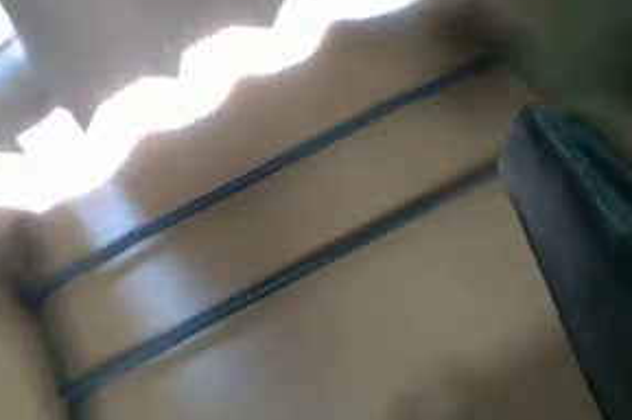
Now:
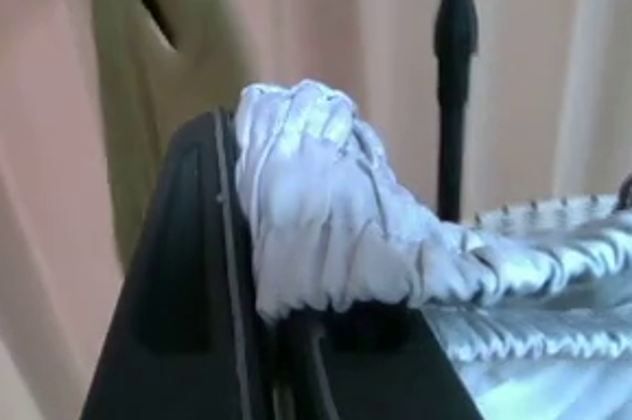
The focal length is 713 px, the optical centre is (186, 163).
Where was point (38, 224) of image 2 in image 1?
out of view
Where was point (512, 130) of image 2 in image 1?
out of view
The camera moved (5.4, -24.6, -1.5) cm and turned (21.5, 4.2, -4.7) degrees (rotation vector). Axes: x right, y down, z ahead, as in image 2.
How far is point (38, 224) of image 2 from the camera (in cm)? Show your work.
Match in image 1: out of view, so can't triangulate
Depth ≈ 77.5 cm
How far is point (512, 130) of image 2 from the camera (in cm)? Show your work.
Match in image 1: out of view, so can't triangulate
Depth ≈ 99.8 cm
